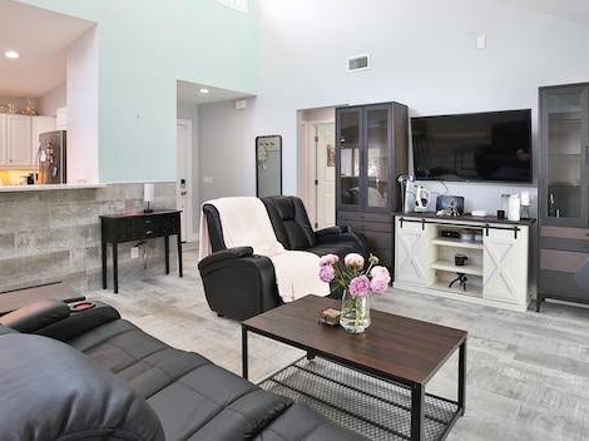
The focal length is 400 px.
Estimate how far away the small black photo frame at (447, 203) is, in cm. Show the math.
Edge pixels: (435, 205), (464, 205)
Real size ≈ 32.2 cm
Size in pixels = 464 - 435 = 29 px
Depth = focal length · real size / size in pixels = 400 · 32.2 / 29 = 444.1 cm
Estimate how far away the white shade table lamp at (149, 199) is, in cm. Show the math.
Edge pixels: (148, 183), (148, 212)
Real size ≈ 35.1 cm
Size in pixels = 212 - 183 = 29 px
Depth = focal length · real size / size in pixels = 400 · 35.1 / 29 = 484.1 cm
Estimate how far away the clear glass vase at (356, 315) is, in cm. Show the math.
Edge pixels: (348, 293), (348, 332)
Real size ≈ 21.2 cm
Size in pixels = 332 - 293 = 39 px
Depth = focal length · real size / size in pixels = 400 · 21.2 / 39 = 217.4 cm
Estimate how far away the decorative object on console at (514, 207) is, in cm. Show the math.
Edge pixels: (514, 194), (514, 221)
Real size ≈ 26.8 cm
Size in pixels = 221 - 194 = 27 px
Depth = focal length · real size / size in pixels = 400 · 26.8 / 27 = 397.0 cm
